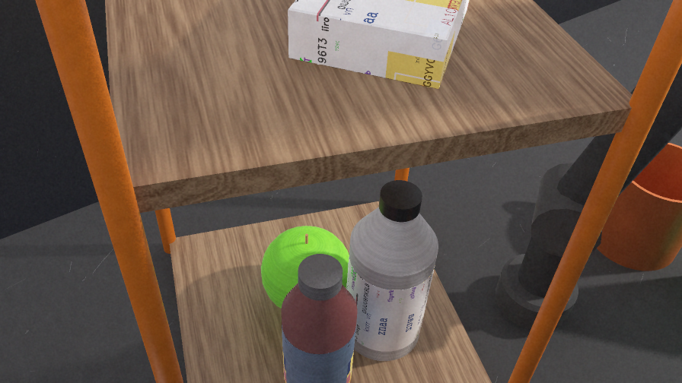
larger camera distance the bottle at column 391, row 273 or the spot at pixel column 229, row 203	the spot at pixel column 229, row 203
the spot at pixel column 20, row 213 depth	88.7cm
measured depth of the mug at column 648, row 216	59.9cm
farther from viewpoint the spot at pixel column 530, row 313 vs the spot at pixel column 162, row 204	the spot at pixel column 530, row 313
Euclidean the spot at pixel column 20, row 213–the bottle at column 391, row 273	64.5cm
estimated 3D distance, the spot at pixel column 465, row 266 to the mug at column 648, row 216	17.8cm
foreground pick, the spot at pixel column 465, row 266 vs the spot at pixel column 192, row 378	the spot at pixel column 192, row 378
the spot at pixel column 351, row 283 depth from viewpoint	50.1cm
